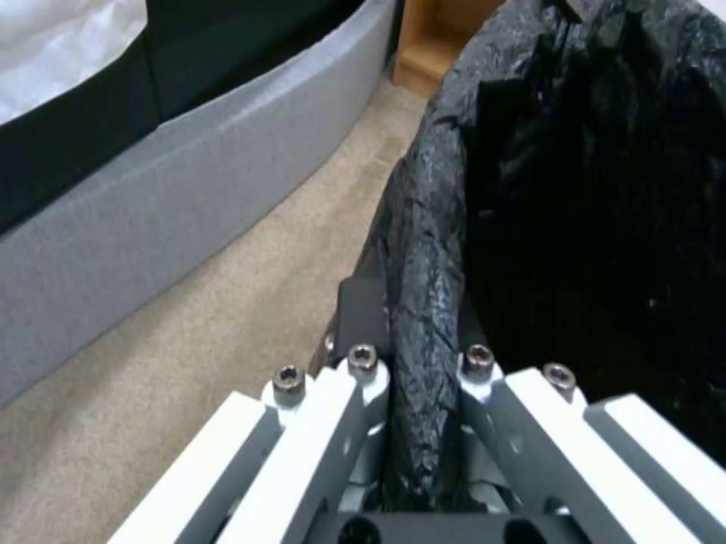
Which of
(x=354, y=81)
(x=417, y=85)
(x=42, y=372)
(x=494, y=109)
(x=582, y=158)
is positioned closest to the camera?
(x=494, y=109)

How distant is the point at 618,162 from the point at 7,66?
0.412 meters

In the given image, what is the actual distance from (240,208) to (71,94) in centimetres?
28.2

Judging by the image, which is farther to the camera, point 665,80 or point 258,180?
point 258,180

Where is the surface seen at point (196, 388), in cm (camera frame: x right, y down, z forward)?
(-22.9, 12.1, 50.0)

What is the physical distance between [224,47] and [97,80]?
0.181 meters

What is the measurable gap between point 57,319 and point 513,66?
21.36 inches

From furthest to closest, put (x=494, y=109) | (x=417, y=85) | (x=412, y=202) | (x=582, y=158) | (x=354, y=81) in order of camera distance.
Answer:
(x=417, y=85), (x=354, y=81), (x=582, y=158), (x=494, y=109), (x=412, y=202)

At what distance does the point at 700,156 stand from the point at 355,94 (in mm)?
743

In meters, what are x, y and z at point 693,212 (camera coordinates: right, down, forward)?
(0.150, -0.020, 0.167)

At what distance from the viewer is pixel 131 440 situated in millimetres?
453

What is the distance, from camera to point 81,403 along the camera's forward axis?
1.529 feet

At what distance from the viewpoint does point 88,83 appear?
0.370 m

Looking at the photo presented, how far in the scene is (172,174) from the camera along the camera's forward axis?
495 mm

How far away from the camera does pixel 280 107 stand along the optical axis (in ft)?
2.006

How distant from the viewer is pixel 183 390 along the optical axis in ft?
1.629

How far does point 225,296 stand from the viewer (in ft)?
1.923

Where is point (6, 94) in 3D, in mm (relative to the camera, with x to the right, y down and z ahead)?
(-280, -103, 285)

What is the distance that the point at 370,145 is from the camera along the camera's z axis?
0.862m

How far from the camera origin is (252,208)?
0.651 m

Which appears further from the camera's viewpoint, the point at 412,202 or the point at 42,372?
the point at 42,372

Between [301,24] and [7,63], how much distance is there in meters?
0.447

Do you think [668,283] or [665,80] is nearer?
[665,80]
